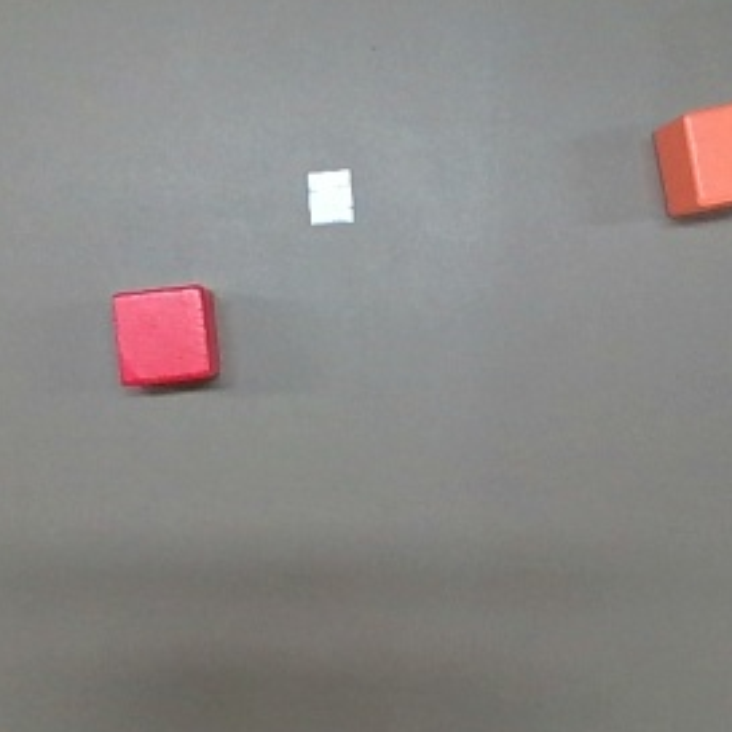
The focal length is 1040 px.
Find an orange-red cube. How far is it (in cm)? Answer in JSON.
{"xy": [725, 156], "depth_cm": 53.3}
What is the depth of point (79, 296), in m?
0.597
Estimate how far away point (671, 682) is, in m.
0.594
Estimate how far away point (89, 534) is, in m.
0.604
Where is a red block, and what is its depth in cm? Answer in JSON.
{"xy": [164, 325], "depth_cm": 55.1}
